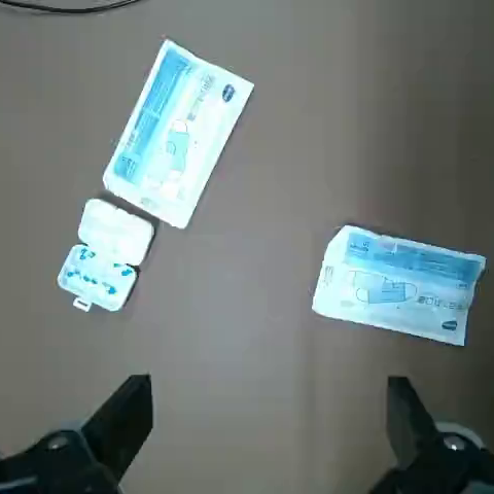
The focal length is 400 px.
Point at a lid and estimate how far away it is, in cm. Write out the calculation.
Position in the image: (116, 234)
Endpoints: (81, 219), (147, 249)
Size in the image = √((147 - 81)² + (249 - 219)²) = 72 px
Physical size ≈ 11.4 cm
Depth = focal length × physical size / size in the image = 400 × 11.4 / 72 = 63.3 cm
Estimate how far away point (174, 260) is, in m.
0.636
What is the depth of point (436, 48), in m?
0.581
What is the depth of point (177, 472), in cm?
68.2
